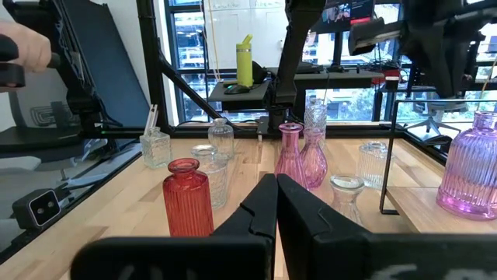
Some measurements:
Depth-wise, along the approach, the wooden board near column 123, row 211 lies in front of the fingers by 26 cm.
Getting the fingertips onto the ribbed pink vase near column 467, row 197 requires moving 25 cm to the right, 12 cm down and 17 cm forward.
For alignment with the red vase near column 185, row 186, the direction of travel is left.
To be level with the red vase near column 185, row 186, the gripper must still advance 14 cm.
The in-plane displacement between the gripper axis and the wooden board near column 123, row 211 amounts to 24 cm to the left and 21 cm down.
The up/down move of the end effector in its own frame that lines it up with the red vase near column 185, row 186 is 9 cm down.
